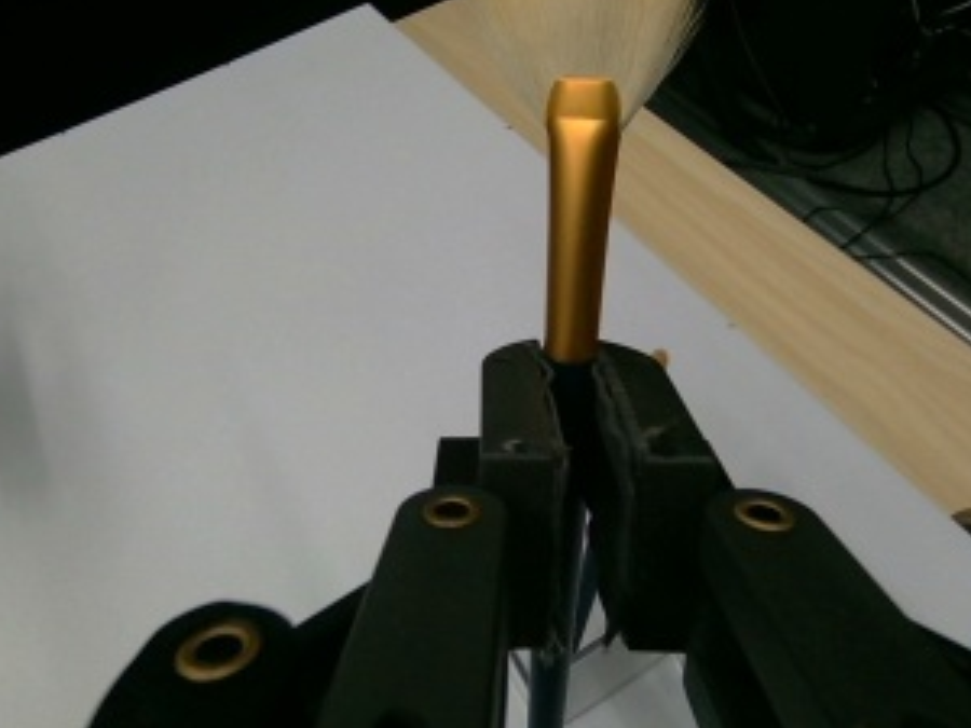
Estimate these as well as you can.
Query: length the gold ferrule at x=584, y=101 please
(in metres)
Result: around 0.037 m
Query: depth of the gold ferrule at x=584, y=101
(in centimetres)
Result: around 8.4 cm
